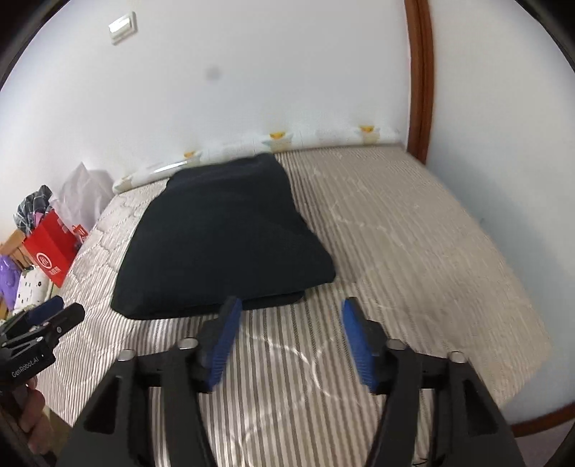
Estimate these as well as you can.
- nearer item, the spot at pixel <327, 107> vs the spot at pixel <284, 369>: the spot at pixel <284, 369>
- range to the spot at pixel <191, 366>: 64 millimetres
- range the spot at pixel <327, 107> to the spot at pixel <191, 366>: 625 millimetres
